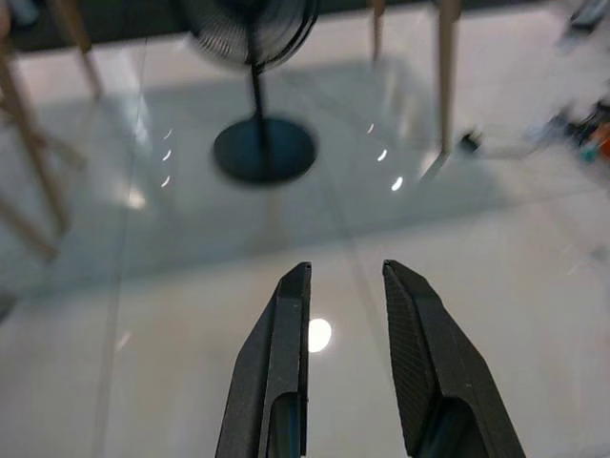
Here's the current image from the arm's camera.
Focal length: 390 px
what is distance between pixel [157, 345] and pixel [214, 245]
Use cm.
26.6

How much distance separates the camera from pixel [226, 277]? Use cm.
90.6

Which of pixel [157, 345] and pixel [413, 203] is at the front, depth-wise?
pixel [157, 345]

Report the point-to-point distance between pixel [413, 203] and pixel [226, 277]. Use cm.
51.7

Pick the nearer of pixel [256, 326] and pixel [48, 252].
pixel [256, 326]

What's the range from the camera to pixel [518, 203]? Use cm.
101.2

